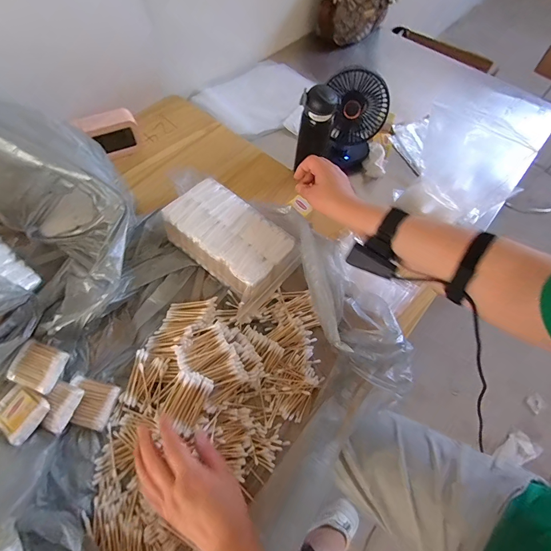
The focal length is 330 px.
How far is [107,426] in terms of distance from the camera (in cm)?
45.3

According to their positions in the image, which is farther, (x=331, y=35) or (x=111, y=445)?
(x=331, y=35)

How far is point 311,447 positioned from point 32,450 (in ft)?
1.158

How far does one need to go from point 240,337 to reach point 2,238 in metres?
0.402

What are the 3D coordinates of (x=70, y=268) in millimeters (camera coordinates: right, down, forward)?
(-310, -10, 493)

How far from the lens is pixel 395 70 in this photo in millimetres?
1237

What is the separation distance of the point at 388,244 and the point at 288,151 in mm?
507

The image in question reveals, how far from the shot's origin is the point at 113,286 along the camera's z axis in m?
0.474

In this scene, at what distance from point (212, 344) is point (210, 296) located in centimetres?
10.8

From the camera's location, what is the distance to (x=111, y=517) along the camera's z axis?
15.77 inches

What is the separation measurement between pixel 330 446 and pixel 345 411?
0.051 metres

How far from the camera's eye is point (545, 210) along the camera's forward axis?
4.798ft

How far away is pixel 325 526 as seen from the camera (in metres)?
0.722

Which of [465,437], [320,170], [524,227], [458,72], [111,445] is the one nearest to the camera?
[111,445]

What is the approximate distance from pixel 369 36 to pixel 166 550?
4.981 ft

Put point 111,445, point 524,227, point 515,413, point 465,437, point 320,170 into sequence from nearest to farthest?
point 111,445 → point 320,170 → point 465,437 → point 515,413 → point 524,227

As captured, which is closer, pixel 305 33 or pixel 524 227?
pixel 305 33

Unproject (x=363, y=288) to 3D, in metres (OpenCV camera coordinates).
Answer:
(0.151, 0.022, 0.559)

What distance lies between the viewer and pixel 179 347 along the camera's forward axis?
47.3 cm

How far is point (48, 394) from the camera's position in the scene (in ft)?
1.453

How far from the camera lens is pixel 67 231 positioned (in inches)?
20.41

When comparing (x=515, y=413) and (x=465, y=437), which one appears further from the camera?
(x=515, y=413)

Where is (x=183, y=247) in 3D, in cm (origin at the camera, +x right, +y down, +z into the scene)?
(-16.1, -4.8, 57.1)
